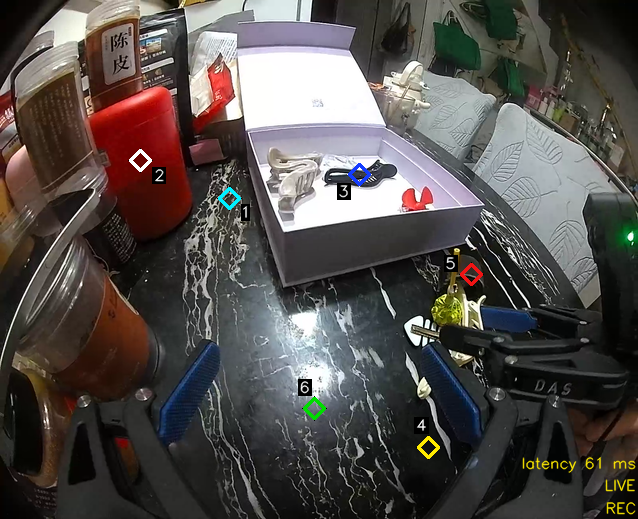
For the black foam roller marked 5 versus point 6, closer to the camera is point 6.
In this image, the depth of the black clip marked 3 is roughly 12 in.
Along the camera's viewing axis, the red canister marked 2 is 6 in out.
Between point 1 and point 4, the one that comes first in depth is point 4.
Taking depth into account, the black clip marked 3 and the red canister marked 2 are 10 in apart.
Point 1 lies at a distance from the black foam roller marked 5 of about 11 in.
